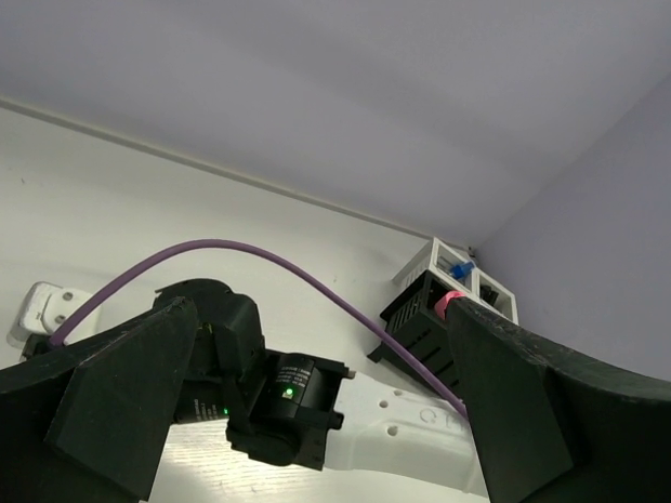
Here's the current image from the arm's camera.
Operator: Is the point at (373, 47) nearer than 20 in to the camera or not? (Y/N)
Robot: N.
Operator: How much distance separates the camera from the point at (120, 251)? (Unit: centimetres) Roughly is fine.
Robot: Approx. 54 cm.
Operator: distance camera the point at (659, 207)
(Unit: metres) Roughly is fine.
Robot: Approx. 0.80 m.
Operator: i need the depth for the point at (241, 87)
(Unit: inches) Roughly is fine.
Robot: Approx. 27 in.
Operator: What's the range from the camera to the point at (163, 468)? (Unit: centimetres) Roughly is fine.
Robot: Approx. 40 cm.
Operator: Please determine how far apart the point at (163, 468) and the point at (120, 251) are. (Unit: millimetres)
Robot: Approx. 274 mm.
